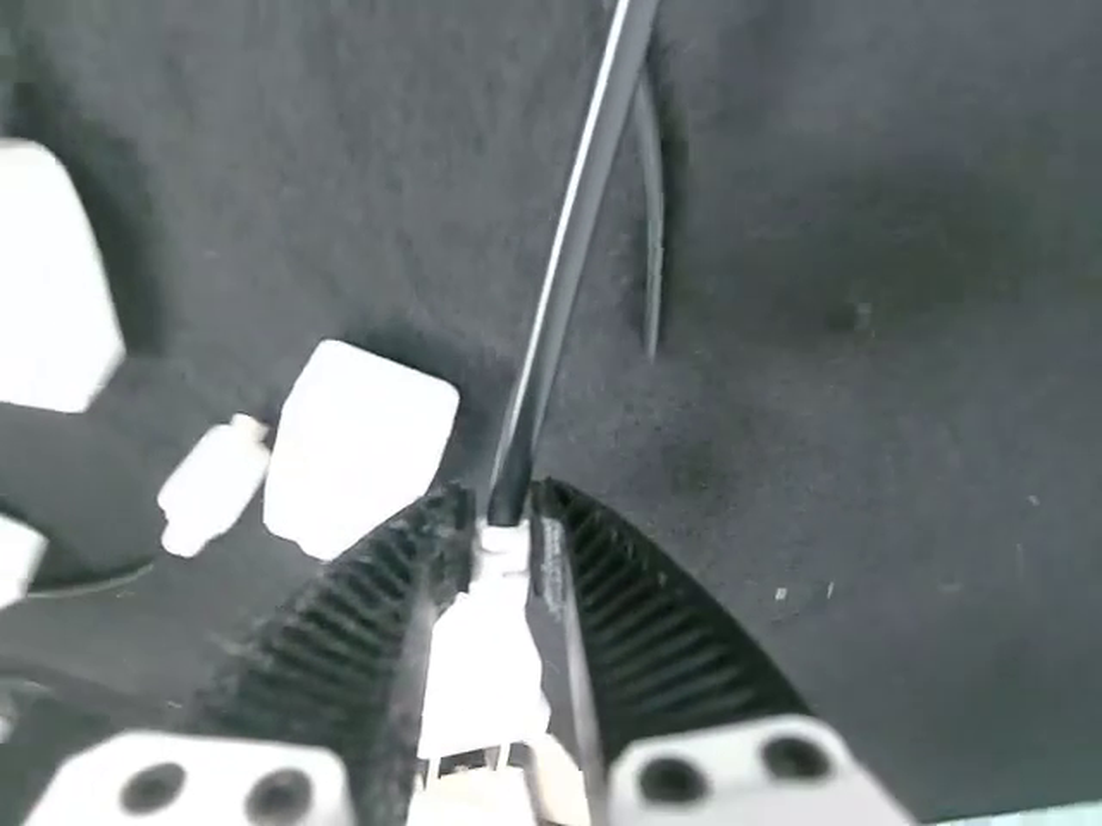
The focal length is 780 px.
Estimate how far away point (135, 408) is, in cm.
17.4
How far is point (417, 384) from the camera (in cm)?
15.6
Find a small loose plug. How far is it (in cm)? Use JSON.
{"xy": [209, 482], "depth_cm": 16.6}
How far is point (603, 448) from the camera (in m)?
0.168
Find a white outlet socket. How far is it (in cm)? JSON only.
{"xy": [353, 444], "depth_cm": 15.7}
